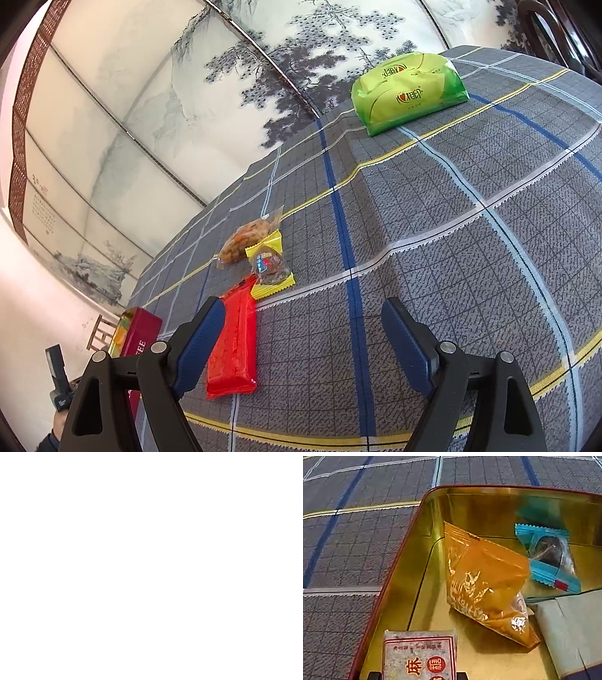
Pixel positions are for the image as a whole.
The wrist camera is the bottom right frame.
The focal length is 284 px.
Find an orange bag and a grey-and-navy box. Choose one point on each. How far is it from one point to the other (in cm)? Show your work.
Orange bag: at (485, 585), depth ≈ 15.0 cm
Grey-and-navy box: at (599, 659), depth ≈ 12.7 cm
Gap across the image ≈ 7.2 cm
Depth gap = 15.0 - 12.7 = 2.3 cm
Total distance = sqrt(gap across the image^2 + depth gap^2) = sqrt(7.2^2 + 2.3^2) = 7.6 cm
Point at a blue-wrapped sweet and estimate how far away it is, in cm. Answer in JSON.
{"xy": [547, 555], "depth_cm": 16.5}
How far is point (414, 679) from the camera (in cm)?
11.0
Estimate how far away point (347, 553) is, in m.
0.241
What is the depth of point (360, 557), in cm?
23.4
